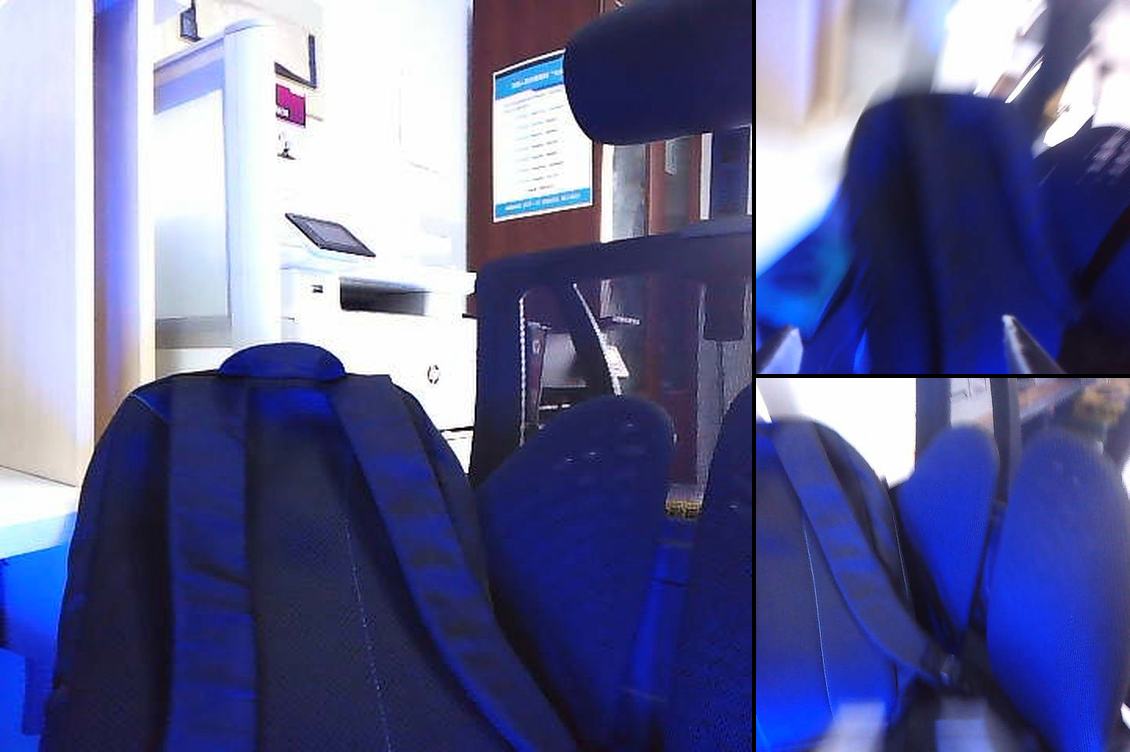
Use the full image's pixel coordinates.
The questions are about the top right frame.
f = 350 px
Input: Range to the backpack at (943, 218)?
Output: It's 41.0 centimeters away.
